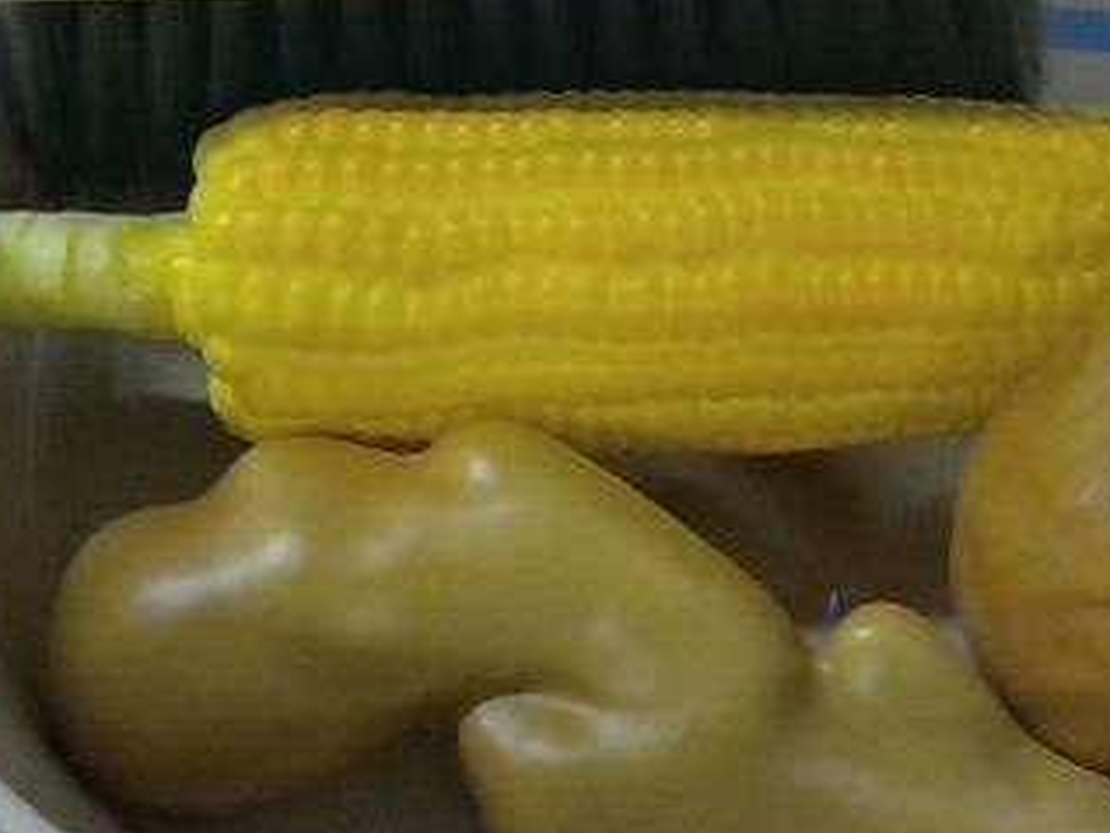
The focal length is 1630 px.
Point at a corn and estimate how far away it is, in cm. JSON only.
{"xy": [723, 274], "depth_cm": 19.4}
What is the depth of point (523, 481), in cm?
18.4
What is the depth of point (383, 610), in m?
0.18
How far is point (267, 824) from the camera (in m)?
0.20
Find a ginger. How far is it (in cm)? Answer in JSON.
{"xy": [677, 764], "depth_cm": 17.6}
